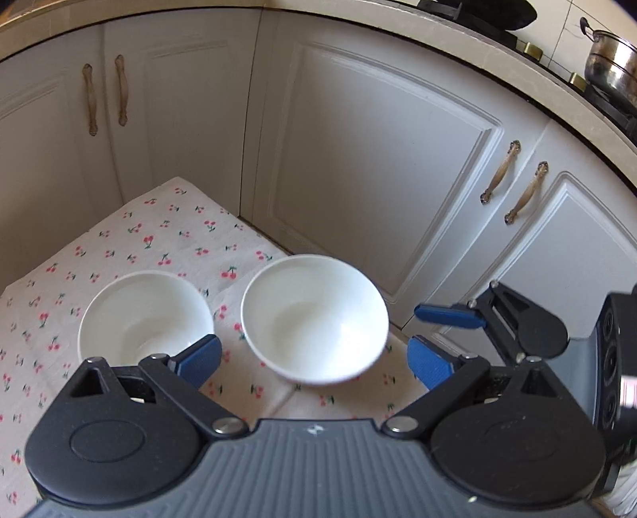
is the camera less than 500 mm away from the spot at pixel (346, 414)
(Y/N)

Y

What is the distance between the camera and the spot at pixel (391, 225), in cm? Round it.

65 cm

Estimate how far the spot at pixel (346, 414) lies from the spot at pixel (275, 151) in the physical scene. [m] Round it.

0.68 m

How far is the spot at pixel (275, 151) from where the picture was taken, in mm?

731 mm

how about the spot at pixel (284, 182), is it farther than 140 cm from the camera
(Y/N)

N

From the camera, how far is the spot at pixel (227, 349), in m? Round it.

0.23 m

